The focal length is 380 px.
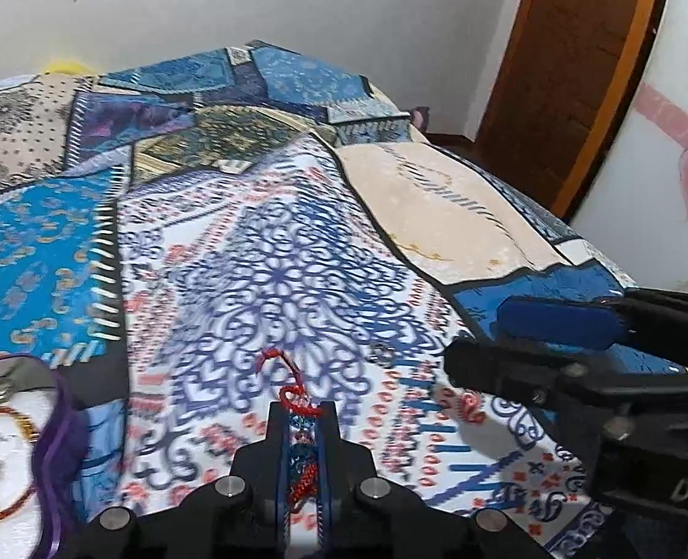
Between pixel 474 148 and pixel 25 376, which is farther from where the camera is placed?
pixel 474 148

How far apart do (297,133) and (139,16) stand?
1080 millimetres

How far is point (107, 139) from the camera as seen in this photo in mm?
444

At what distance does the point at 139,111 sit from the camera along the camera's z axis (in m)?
0.482

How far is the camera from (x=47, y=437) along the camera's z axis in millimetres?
97

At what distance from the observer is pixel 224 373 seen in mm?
123

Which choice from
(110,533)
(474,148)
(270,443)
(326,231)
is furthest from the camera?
(474,148)

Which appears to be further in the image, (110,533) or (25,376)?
(25,376)

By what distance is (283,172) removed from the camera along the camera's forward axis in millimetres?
229

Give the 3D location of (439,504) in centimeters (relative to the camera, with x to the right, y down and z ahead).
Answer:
(3.3, 7.1, 10.2)

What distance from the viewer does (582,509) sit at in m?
0.090

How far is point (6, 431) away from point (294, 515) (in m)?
0.126

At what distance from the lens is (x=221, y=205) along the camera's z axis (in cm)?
24.1

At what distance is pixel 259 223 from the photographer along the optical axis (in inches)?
7.42

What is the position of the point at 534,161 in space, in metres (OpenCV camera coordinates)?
(0.990, -0.626, 1.698)

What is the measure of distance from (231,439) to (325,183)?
0.168 meters

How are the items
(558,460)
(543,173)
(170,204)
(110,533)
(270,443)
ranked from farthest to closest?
(543,173), (170,204), (558,460), (270,443), (110,533)

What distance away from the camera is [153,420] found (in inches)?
4.36

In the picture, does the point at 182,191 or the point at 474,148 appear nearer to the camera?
the point at 182,191

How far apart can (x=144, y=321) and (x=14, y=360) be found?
7.5cm

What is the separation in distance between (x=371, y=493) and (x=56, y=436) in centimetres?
12.0

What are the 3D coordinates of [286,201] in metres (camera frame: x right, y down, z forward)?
(-0.030, -0.042, 0.199)

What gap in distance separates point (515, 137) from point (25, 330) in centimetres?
213.8
